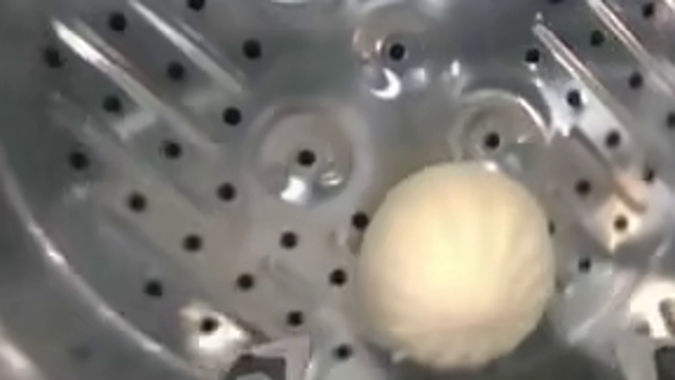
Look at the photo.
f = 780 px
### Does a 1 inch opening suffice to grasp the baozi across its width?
no

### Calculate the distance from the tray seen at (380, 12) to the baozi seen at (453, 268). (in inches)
Roughly 3.8 inches.

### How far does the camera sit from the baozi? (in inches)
That's 9.7 inches.

